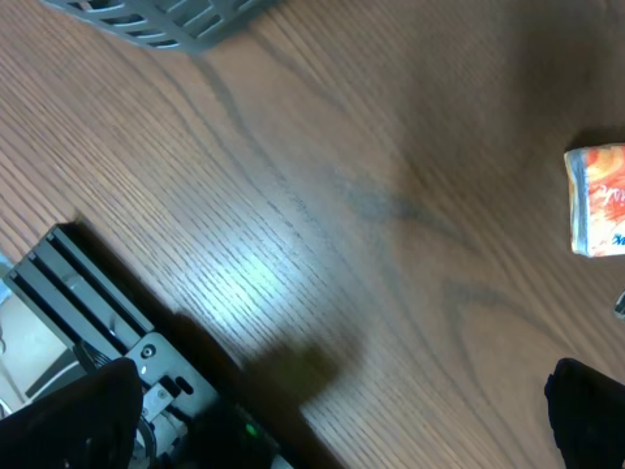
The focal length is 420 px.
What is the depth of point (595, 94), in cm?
29.9
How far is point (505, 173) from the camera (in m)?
0.305
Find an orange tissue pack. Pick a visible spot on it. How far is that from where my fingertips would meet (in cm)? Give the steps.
Where the fingertips would meet: pixel (335, 385), depth ≈ 9.5 cm
Orange tissue pack: pixel (613, 171), depth ≈ 27.1 cm
Forward = object depth − fingertip depth = 27.1 − 9.5 = 17.6 cm
Right of the fingertips ≈ 17.8 cm
Down from the fingertips ≈ -7.5 cm
Distance = √(forward² + right² + down²) = √(17.6² + 17.8² + (-7.5)²) = 26.1 cm
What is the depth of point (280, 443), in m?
0.324
